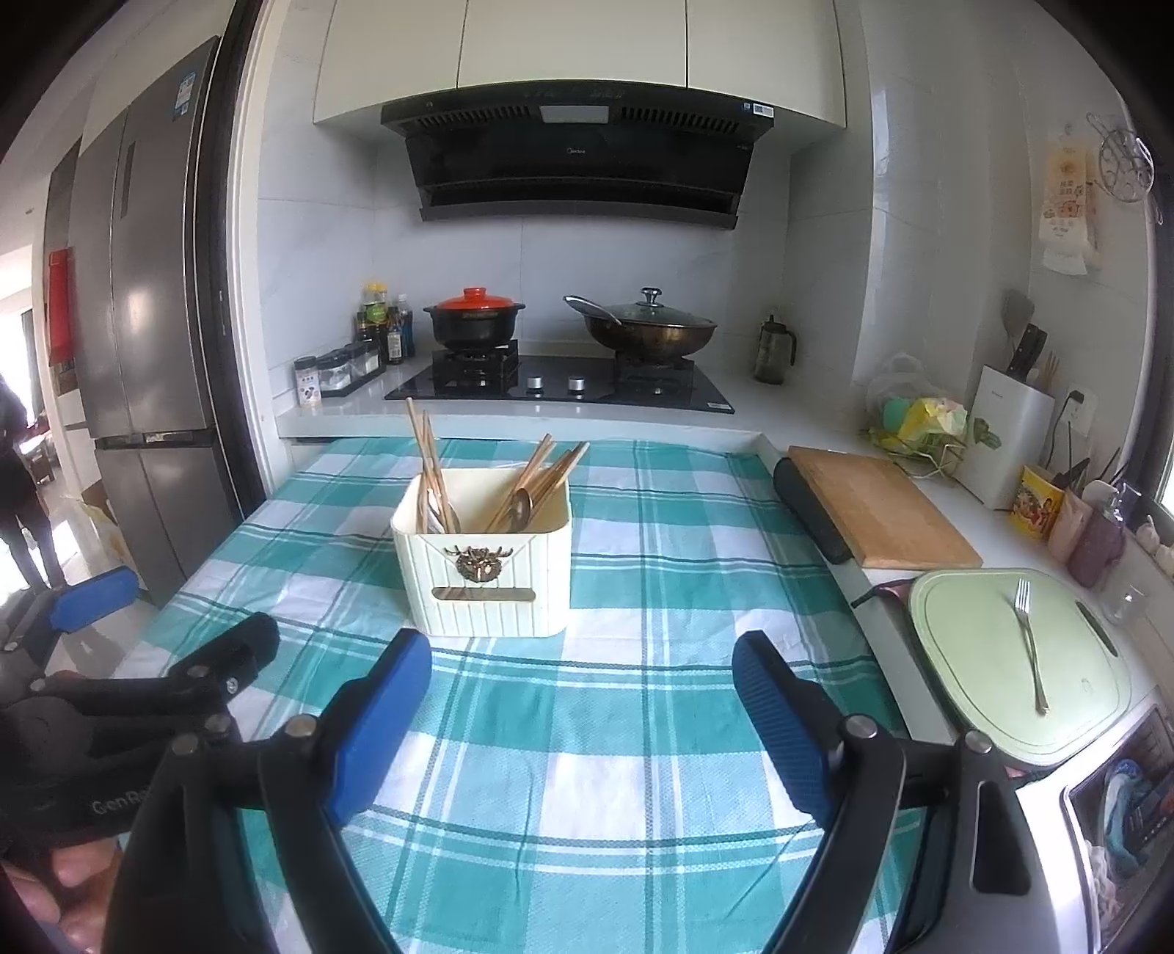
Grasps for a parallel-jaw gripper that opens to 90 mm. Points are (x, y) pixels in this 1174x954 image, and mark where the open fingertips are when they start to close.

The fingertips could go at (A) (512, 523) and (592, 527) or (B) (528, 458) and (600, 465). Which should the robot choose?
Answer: A

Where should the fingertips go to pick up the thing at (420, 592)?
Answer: [[510, 520], [590, 528]]

